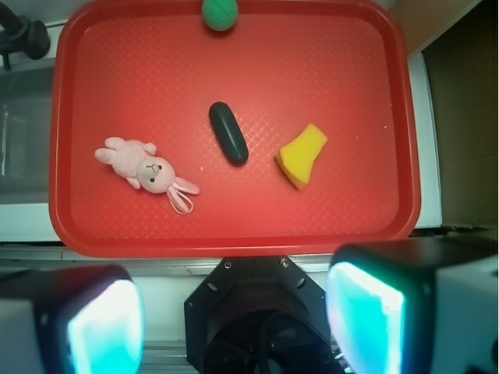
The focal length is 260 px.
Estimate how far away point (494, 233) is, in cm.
23.1
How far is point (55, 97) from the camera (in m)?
0.274
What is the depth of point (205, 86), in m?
0.292
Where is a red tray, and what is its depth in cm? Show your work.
Position in the image: (350, 93)
Endpoints: (51, 129), (415, 129)
Size in the image = 415 - 51 = 364 px
Physical size ≈ 40.7 cm
Depth = focal length · physical size / size in the image = 260 · 40.7 / 364 = 29.1 cm
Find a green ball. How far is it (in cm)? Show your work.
Position in the image: (219, 14)
Endpoints: (202, 15), (237, 15)
Size in the image = 237 - 202 = 35 px
Physical size ≈ 3.9 cm
Depth = focal length · physical size / size in the image = 260 · 3.9 / 35 = 29.0 cm
